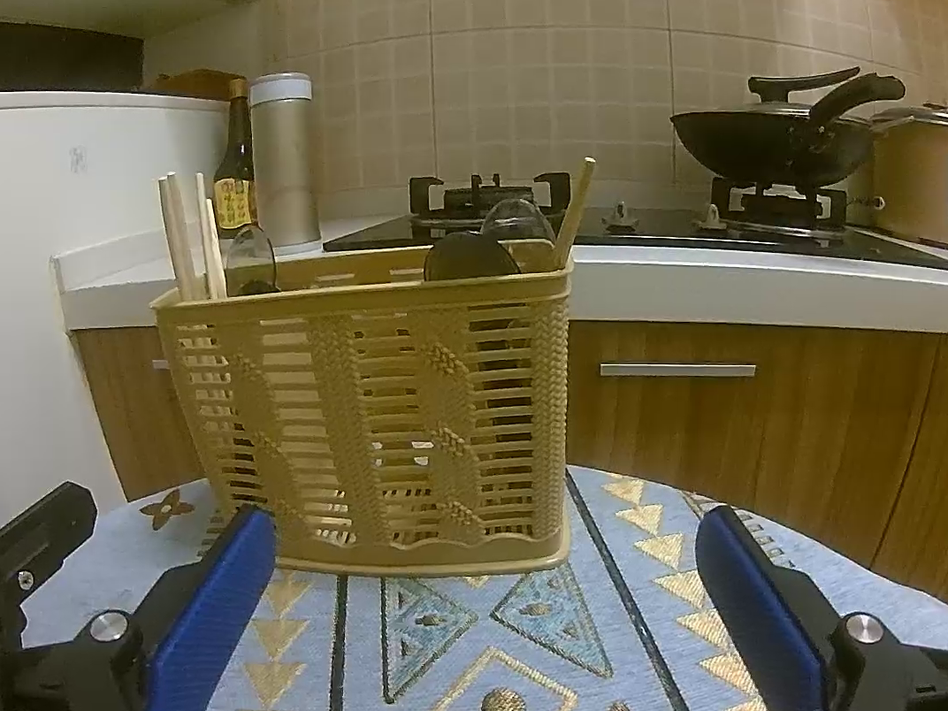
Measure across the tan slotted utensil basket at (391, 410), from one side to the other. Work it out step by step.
Real size ≈ 16.3 cm
Edges: (361, 251), (361, 573)
Size in pixels = 573 - 251 = 322 px
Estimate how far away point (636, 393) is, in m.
0.477
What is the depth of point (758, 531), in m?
0.260
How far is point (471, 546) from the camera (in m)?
0.251
